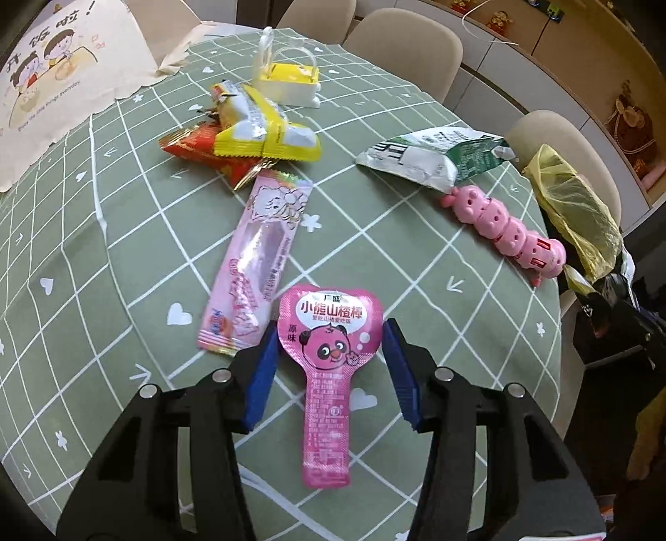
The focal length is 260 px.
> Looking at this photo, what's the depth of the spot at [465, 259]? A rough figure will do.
7 inches
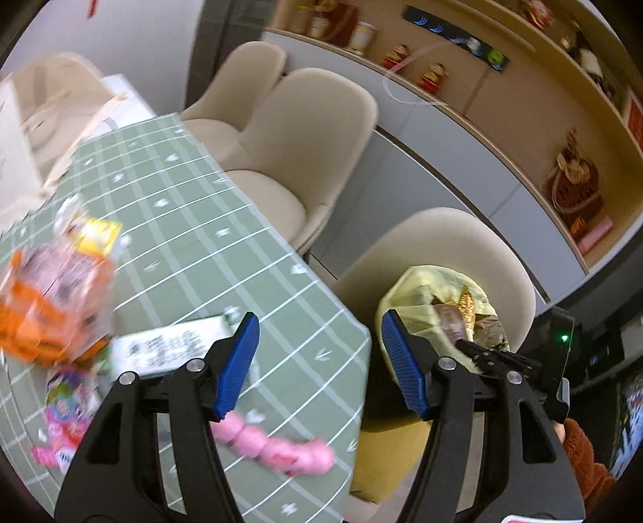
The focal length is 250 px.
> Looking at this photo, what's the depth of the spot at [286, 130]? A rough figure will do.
30 inches
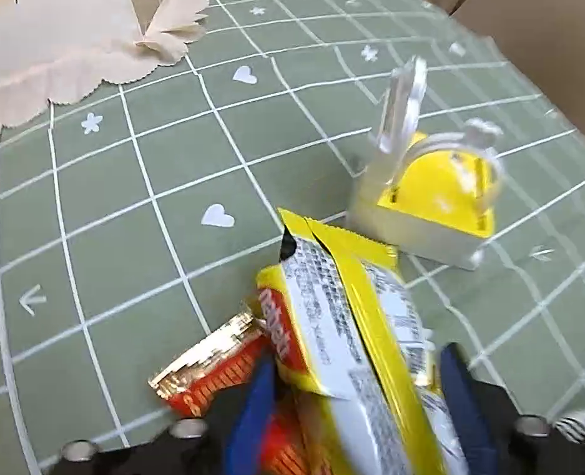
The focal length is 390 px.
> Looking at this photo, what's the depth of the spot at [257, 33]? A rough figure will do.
11 inches
